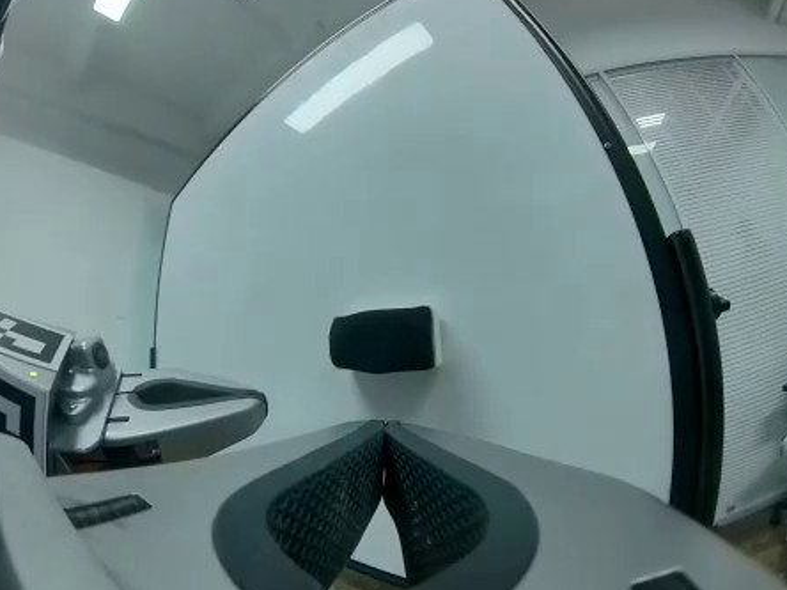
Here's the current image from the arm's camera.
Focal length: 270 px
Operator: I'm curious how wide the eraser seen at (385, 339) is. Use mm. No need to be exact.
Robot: approximately 53 mm
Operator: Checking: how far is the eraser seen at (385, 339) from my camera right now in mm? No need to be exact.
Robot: approximately 218 mm
